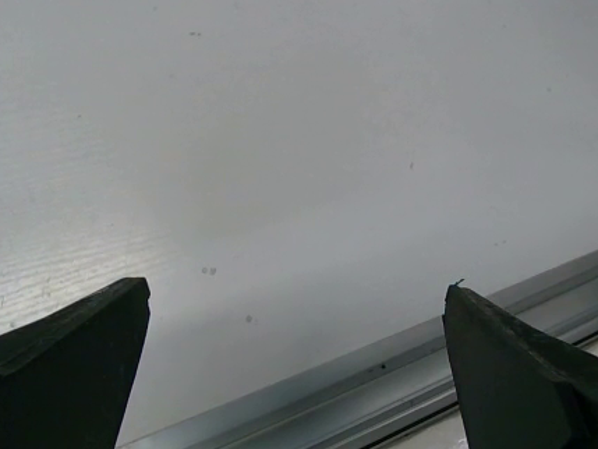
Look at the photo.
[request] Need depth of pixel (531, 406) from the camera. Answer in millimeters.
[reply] 87 millimeters
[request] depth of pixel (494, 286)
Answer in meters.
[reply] 0.405 meters
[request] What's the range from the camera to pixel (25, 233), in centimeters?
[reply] 33.0 centimeters
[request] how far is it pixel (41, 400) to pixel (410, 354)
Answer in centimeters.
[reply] 32.3 centimeters
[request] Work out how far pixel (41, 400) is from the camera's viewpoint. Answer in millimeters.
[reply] 94 millimeters
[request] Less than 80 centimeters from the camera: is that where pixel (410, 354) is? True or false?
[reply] True
